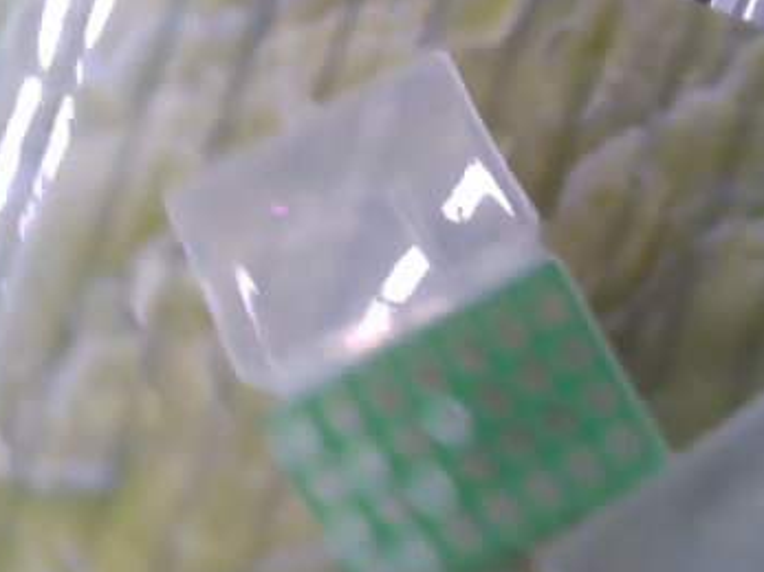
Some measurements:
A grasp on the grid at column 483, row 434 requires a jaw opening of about 12 centimeters.
